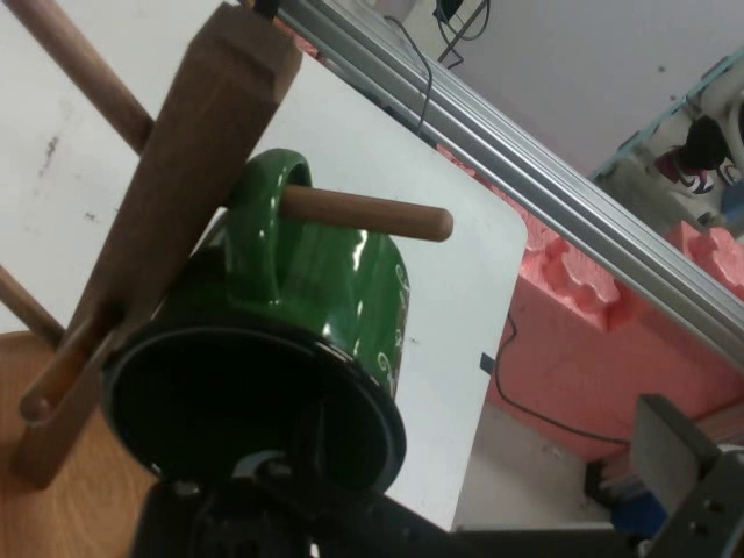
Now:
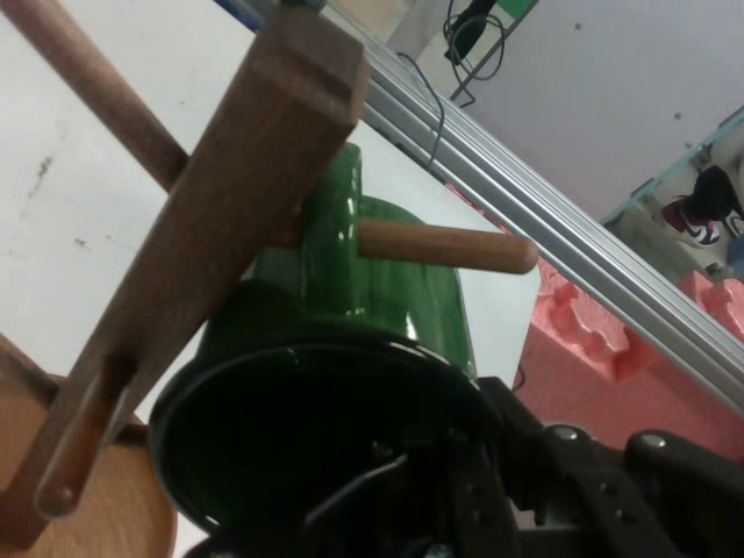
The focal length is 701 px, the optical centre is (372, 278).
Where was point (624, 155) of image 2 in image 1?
[611, 110]
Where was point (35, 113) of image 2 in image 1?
[39, 95]
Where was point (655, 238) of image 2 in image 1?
[648, 190]
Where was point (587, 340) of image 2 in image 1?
[578, 292]
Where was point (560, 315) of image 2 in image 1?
[552, 269]
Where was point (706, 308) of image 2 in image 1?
[692, 257]
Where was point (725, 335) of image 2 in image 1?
[711, 282]
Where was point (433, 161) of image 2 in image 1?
[422, 123]
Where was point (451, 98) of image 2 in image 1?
[439, 59]
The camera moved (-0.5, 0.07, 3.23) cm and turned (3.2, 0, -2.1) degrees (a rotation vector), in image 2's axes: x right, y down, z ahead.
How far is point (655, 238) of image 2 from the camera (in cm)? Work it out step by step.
Match in image 1: (648, 190)
Lens distortion: small
With the camera's turn undone = (648, 190) rotated by (-3.2, 0, 2.1) degrees = (649, 240)
Parallax in x = 649 - 655 = -6 px, too small to triangulate
Estimated depth: about 198.3 cm
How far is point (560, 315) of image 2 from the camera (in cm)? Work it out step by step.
Match in image 1: (552, 269)
Lens distortion: small
With the camera's turn undone = (552, 269) rotated by (-3.2, 0, 2.1) degrees = (552, 315)
Parallax in x = 552 - 560 = -8 px, too small to triangulate
Estimated depth: about 110.9 cm
